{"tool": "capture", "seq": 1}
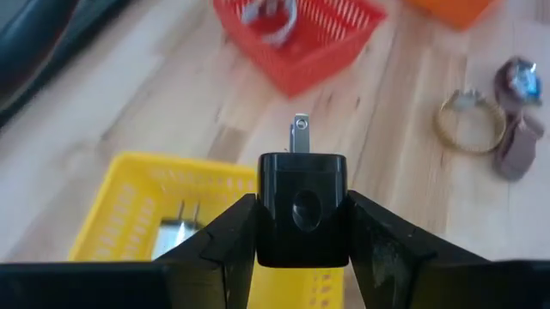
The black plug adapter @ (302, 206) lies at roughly 0.093 metres from the camera.
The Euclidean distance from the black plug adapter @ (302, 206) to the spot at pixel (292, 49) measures 0.249 metres.
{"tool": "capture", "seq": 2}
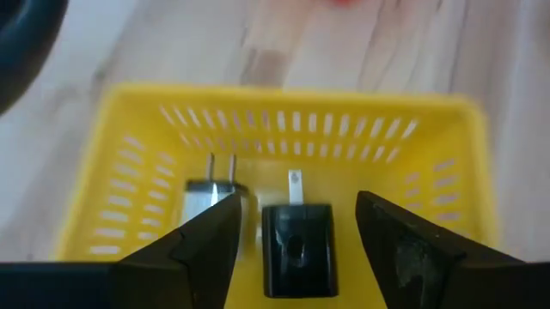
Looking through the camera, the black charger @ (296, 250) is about 0.117 metres away.
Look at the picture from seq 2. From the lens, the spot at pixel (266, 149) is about 0.151 metres away.
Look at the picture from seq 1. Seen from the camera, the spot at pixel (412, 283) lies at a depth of 0.060 metres.
